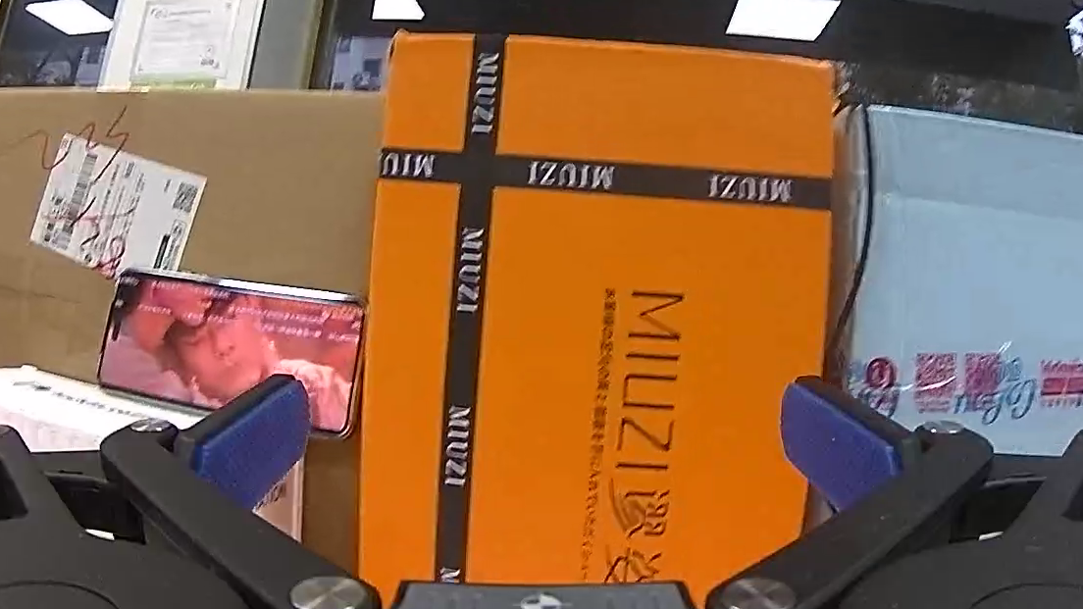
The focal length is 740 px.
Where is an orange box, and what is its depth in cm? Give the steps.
Position in the image: (602, 228)
Endpoints: (369, 313), (823, 338)
Size in pixels = √((823 - 369)² + (338 - 313)²) = 455 px
True size ≈ 20.9 cm
Depth = focal length · true size / size in pixels = 740 · 20.9 / 455 = 34.0 cm
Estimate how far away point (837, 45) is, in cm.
359.7
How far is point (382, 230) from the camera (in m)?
0.33
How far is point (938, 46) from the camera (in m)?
3.47
